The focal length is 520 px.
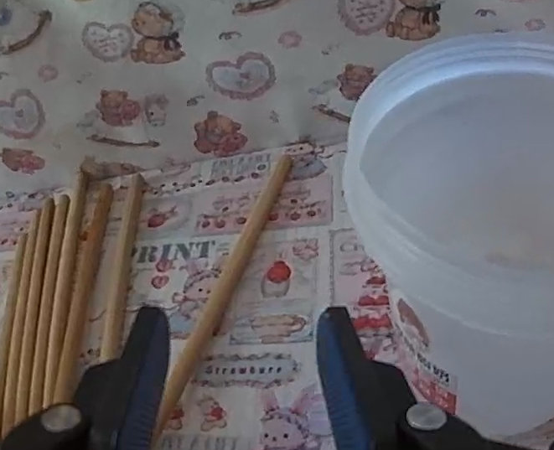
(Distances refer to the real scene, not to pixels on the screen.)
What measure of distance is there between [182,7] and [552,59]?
167mm

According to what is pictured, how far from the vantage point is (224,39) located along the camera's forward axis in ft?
0.786

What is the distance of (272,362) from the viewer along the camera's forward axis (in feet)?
0.654

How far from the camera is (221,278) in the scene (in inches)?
8.99

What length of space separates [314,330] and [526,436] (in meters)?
0.095

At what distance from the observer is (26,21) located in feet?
0.745

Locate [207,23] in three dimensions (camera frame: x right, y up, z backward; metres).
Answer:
(-0.033, 0.097, -0.233)

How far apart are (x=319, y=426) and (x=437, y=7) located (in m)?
0.197

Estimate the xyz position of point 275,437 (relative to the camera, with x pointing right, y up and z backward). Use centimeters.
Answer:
(0.0, -7.8, -17.6)

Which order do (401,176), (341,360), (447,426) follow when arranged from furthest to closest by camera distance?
(401,176) → (341,360) → (447,426)

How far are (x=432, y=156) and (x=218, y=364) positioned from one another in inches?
4.65

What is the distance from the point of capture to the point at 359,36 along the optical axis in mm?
239

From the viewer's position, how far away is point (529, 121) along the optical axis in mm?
146

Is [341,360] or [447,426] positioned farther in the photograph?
[341,360]

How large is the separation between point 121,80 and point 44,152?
0.075 metres

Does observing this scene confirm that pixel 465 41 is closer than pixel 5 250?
Yes

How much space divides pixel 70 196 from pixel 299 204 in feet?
0.497

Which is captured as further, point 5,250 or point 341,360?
point 5,250

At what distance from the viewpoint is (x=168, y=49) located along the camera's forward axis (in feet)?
0.802

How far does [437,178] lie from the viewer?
14.8cm

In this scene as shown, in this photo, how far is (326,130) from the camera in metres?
0.284

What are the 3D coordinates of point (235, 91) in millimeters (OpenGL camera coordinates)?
(-22, 70, -264)

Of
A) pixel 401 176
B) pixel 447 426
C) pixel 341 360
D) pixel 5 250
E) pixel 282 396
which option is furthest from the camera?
pixel 5 250
